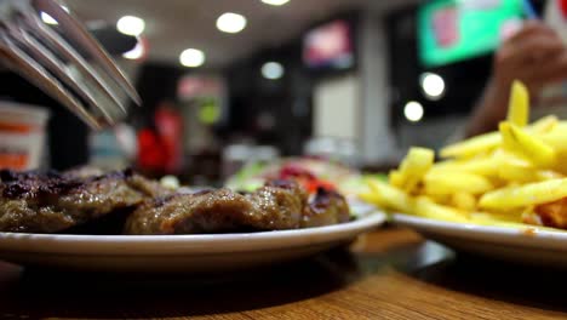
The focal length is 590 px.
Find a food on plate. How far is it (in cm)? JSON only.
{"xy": [239, 211], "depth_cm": 20.5}
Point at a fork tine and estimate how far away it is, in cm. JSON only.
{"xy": [70, 56], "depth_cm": 21.1}
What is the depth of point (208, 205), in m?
0.20
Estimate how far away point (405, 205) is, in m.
0.24
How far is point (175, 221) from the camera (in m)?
0.20
